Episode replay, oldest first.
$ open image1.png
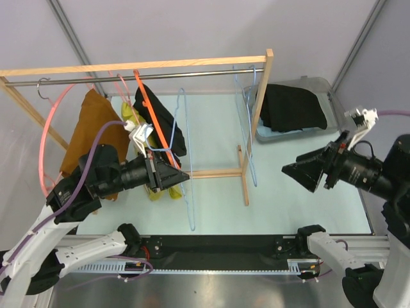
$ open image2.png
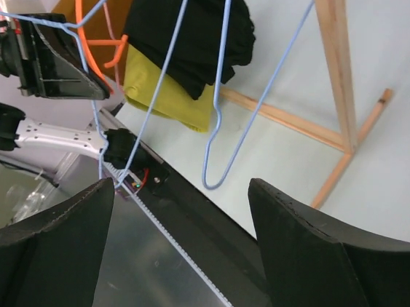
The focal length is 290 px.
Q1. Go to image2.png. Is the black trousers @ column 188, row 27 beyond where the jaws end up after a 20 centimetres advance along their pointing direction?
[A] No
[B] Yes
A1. [B]

